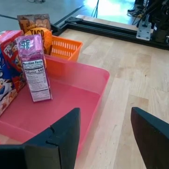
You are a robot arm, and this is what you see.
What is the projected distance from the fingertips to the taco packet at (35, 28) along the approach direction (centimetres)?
32.3
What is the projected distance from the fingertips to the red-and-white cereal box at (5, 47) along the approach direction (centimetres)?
18.6
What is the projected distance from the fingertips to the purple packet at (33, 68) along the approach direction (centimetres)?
15.9
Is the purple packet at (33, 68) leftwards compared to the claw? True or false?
True
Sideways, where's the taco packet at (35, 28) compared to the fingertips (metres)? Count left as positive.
0.154
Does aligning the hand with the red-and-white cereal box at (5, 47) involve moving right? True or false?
False
